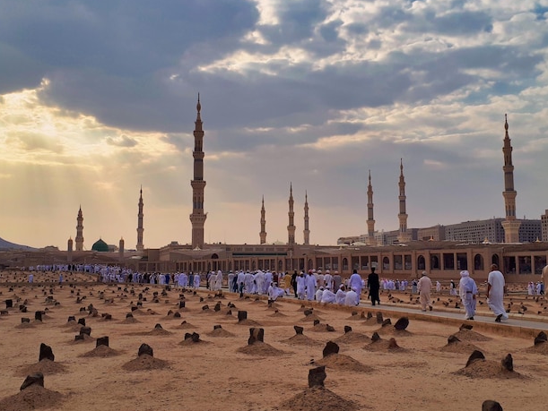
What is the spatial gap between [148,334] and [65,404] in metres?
5.89

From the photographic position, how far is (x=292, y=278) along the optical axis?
78.9 ft

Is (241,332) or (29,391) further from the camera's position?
(241,332)

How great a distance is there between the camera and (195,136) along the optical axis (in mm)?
71388

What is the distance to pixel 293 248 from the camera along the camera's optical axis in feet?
241

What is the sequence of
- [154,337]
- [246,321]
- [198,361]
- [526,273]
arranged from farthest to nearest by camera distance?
[526,273]
[246,321]
[154,337]
[198,361]

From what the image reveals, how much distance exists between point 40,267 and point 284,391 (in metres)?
79.5

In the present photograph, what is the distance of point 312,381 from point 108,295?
25261mm

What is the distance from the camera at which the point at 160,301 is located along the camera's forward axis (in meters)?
23.6

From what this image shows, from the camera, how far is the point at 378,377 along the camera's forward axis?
7.18 metres

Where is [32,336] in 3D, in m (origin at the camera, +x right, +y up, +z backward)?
(-5.45, -2.96, -11.87)

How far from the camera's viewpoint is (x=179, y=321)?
14978mm

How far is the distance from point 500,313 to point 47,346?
9.56 m

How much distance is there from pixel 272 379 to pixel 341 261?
41598 millimetres

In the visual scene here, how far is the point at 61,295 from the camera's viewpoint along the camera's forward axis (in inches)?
1140

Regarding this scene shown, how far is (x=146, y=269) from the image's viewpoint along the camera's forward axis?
2989 inches

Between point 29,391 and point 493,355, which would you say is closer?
point 29,391

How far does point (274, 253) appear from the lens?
74.7m

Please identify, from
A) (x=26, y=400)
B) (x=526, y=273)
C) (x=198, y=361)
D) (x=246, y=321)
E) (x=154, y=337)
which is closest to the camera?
(x=26, y=400)

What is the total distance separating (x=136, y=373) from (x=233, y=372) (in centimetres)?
138

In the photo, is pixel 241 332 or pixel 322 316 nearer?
pixel 241 332

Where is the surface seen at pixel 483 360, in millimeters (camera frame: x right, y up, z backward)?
(2930, -2168, -7353)

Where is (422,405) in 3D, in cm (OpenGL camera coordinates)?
(164, -221, -580)
